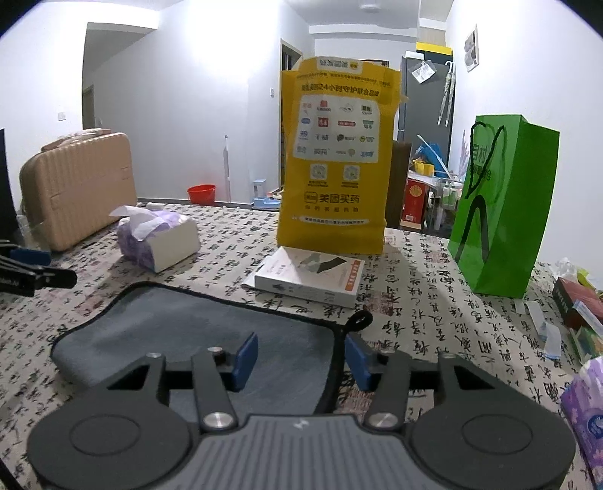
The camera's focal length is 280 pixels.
<question>To centre the green bag at (509,181), which direction would be counterproductive to pan, right or left?</question>
<answer>left</answer>
<question>Swinging the camera to the left, is the green bag at (509,181) lost from view earlier or later than the middle of the current shot?</question>
<answer>earlier</answer>
